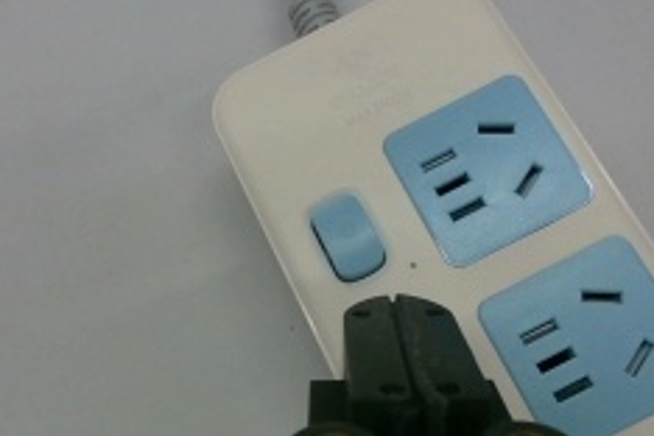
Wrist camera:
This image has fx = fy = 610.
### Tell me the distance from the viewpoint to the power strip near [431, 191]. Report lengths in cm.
12.9 centimetres

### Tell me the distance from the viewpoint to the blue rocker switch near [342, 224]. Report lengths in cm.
12.9 centimetres

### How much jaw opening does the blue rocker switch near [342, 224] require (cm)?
1.1 centimetres

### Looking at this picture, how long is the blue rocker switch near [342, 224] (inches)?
0.8 inches

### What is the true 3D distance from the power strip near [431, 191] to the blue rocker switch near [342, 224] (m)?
0.020 metres

